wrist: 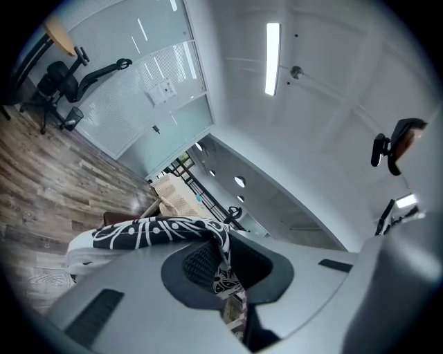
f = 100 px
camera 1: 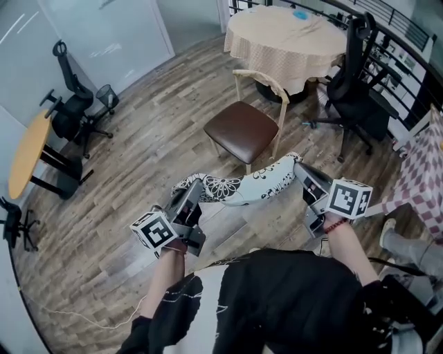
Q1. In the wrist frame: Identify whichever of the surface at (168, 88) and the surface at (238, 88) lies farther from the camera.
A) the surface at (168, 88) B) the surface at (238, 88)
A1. B

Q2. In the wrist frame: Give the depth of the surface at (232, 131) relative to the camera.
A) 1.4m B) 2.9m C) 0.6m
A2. B

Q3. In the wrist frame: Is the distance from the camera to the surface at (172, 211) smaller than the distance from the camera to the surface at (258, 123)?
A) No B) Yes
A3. B

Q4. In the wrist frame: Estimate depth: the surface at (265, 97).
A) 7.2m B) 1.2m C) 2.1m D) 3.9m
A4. C

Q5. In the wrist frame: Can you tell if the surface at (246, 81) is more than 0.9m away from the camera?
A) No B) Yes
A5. B

